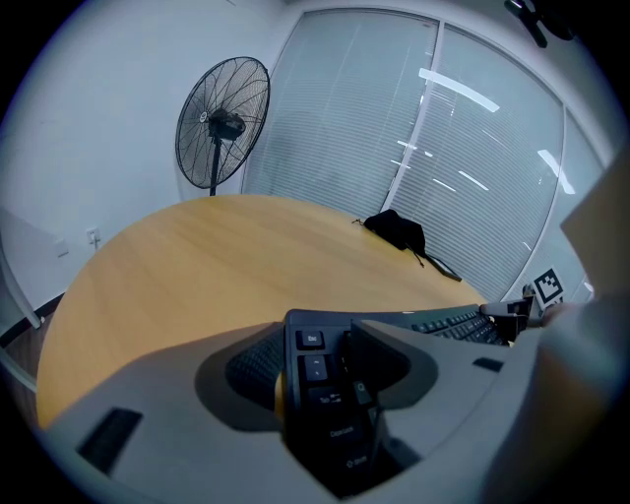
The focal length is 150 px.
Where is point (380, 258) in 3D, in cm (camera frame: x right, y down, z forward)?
(15.3, 1.1, 33.6)

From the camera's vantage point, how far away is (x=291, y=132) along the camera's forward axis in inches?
31.17

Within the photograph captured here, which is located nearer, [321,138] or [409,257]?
[409,257]

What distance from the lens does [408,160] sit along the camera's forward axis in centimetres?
63.4

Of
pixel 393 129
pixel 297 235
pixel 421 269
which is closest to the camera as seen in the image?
pixel 297 235

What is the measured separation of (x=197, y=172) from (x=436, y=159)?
1.322 m

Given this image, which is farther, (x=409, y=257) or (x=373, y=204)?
(x=373, y=204)

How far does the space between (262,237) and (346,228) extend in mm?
303

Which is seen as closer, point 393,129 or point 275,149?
point 393,129

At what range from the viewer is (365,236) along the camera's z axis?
461mm

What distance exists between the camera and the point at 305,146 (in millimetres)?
801

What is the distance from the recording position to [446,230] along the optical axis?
0.669 m

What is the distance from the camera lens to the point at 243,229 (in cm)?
24.5

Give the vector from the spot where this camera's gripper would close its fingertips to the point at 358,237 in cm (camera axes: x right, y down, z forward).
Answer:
(11.7, -10.0, 31.2)

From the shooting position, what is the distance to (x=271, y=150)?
0.886 m

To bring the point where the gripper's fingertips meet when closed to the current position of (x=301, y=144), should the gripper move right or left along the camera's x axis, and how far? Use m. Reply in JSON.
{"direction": "left", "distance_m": 0.097}

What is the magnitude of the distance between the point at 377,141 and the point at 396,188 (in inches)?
11.00

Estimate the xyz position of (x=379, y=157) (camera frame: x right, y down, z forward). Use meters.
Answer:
(0.343, -0.519, 0.687)

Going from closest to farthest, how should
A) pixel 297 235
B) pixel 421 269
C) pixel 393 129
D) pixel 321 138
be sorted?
1. pixel 297 235
2. pixel 421 269
3. pixel 393 129
4. pixel 321 138

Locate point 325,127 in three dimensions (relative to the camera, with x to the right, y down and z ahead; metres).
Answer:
(0.055, -0.742, 0.717)

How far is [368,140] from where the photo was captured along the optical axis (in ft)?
2.196

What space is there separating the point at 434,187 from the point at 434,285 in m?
0.636

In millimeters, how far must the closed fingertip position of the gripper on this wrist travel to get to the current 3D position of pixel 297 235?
209

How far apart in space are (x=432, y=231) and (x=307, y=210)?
2.331ft

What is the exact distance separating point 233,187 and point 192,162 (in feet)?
1.375

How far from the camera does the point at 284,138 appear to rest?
822mm
